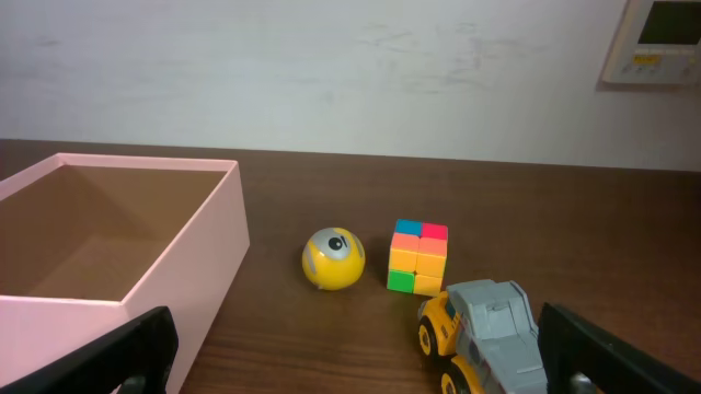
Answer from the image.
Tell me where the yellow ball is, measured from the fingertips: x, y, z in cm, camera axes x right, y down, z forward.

-1.2, 2.0, 20.9

